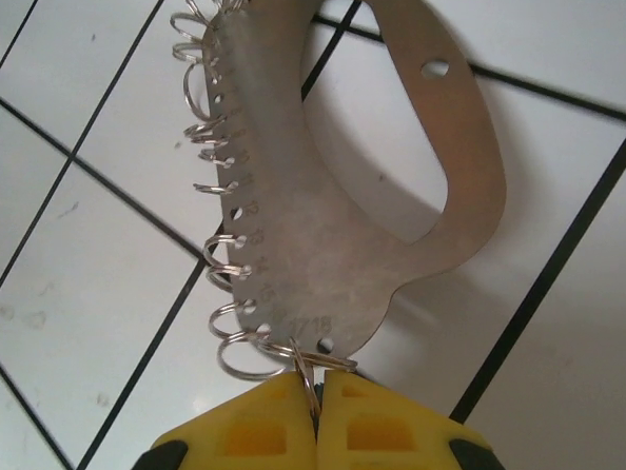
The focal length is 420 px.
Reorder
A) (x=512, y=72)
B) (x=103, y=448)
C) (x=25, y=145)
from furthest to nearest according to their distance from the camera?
(x=25, y=145) → (x=103, y=448) → (x=512, y=72)

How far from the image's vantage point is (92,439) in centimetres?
15.9

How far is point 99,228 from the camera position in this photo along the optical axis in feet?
0.596

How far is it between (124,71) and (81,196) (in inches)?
2.49

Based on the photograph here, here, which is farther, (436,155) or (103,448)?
(103,448)

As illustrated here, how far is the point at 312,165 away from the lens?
0.140 meters

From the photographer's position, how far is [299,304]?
0.422 feet

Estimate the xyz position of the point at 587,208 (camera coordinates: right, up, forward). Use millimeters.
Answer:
(73, 7, 111)

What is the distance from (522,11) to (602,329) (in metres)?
0.096

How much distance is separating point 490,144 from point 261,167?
74mm

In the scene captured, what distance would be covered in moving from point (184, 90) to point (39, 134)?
0.095 meters

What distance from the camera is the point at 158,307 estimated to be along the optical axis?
0.524 ft

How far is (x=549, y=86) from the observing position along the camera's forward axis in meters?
0.122

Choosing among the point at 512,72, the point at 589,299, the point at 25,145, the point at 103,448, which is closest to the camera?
the point at 589,299

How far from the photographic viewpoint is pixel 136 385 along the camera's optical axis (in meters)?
0.156

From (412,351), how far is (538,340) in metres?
0.033

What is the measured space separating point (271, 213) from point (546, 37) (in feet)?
0.325

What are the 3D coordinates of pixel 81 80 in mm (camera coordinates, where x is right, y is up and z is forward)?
(-117, 78, 209)

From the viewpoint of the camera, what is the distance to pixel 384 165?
0.136m

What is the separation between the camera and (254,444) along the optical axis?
0.071 metres

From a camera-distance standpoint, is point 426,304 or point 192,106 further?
point 192,106

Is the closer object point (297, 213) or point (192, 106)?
point (297, 213)

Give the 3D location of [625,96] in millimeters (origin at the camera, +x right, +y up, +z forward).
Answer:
(84, 37, 113)
